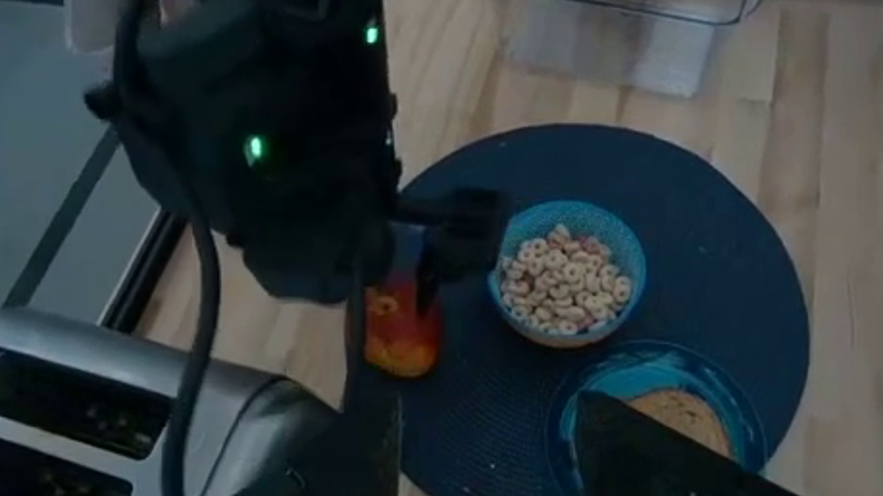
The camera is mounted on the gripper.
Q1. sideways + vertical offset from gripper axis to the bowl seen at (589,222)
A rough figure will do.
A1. Right 108mm, then down 45mm

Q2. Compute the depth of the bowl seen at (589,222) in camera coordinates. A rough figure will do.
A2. 508mm

